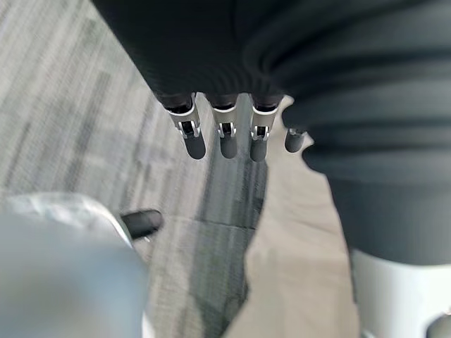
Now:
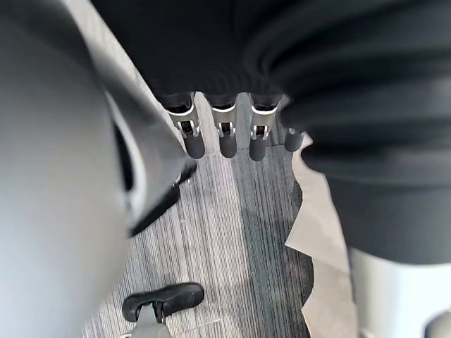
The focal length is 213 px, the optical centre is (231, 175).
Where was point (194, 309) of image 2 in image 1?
out of view
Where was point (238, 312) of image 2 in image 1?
out of view
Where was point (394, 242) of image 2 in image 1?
on the gripper
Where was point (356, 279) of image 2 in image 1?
on the gripper
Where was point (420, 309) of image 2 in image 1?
on the gripper
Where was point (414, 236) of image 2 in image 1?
on the gripper
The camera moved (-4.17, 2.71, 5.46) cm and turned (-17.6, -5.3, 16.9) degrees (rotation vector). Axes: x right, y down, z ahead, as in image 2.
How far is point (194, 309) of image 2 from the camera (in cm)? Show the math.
Match in image 1: out of view, so can't triangulate
Estimated depth ≈ 57.2 cm
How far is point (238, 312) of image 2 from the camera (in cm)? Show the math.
Match in image 1: out of view, so can't triangulate
Estimated depth ≈ 59.7 cm
